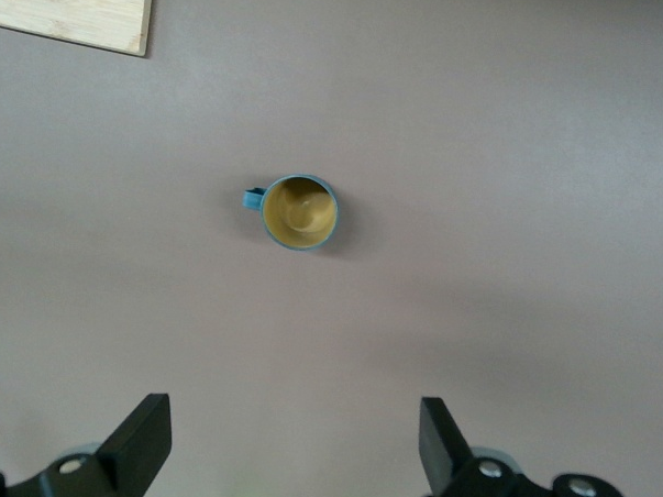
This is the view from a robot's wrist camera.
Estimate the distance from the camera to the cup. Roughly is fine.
In camera coordinates, the cup has a depth of 55 cm.
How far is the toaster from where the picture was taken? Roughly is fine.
I don't see a toaster.
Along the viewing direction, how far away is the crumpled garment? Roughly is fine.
No crumpled garment in view, so I can't say.
